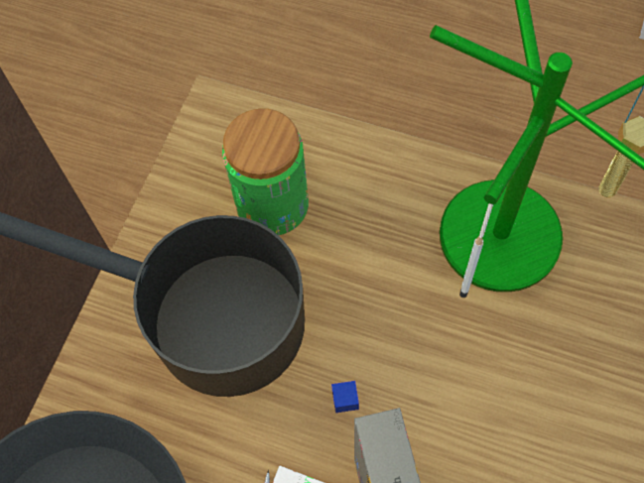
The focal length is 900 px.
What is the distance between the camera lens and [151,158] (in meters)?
2.164

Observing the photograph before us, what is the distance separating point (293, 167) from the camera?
91.3cm

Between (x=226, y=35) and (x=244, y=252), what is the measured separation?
142.8cm

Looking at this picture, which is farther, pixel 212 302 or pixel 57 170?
pixel 57 170

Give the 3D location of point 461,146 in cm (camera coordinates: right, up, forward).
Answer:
(33.5, 22.8, 214.9)

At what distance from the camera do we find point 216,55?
2.286 metres

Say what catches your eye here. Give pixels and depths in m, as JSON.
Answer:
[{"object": "cube", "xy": [345, 397], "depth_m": 0.917}, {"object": "jar", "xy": [267, 169], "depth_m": 0.893}, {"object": "pot", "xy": [201, 297], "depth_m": 0.991}, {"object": "bolt", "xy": [637, 141], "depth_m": 0.868}]

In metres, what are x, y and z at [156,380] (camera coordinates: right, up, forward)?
(-0.177, -0.148, 0.957)

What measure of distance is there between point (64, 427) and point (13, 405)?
33.66 inches

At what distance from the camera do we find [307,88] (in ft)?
7.328

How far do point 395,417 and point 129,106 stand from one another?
164.5cm

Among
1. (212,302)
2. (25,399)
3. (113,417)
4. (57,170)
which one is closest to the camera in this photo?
(113,417)

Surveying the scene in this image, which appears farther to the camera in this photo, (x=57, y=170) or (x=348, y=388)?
(x=57, y=170)

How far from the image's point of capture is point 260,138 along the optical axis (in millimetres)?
908

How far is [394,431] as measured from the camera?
74.6cm

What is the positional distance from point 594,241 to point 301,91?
1.327 meters

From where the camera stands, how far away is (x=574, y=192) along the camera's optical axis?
40.75 inches

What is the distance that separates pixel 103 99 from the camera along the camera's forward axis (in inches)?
88.18
